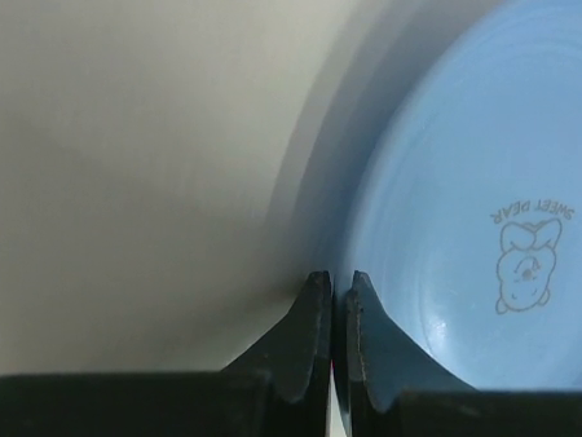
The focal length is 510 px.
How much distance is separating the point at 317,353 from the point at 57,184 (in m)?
0.051

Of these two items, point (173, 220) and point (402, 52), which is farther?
point (402, 52)

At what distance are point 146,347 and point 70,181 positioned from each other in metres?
0.040

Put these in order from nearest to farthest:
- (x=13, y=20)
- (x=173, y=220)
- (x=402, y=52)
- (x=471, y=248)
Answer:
(x=13, y=20) → (x=173, y=220) → (x=402, y=52) → (x=471, y=248)

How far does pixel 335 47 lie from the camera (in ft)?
0.389

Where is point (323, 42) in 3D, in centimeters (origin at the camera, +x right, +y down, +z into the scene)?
(0.8, -4.0, 11.5)

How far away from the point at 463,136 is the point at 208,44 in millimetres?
89

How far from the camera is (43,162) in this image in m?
0.081

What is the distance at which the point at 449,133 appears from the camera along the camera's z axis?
14.9 centimetres

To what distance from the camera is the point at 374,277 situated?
149 millimetres

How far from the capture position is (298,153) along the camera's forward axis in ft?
0.396

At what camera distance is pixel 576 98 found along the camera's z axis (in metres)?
0.165

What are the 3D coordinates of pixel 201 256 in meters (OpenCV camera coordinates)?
(-0.019, 0.008, 0.110)

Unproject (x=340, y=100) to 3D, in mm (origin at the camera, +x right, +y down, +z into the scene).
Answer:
(12, -29, 125)

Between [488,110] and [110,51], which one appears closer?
[110,51]

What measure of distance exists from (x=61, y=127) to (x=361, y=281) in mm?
79

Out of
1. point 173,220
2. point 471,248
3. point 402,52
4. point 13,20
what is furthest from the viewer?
point 471,248

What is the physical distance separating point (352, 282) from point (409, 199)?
0.036 meters

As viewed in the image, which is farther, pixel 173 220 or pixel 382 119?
pixel 382 119

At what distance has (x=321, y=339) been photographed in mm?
94

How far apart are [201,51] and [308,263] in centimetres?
6.3

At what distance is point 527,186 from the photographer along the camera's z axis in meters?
0.169

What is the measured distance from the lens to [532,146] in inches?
6.48
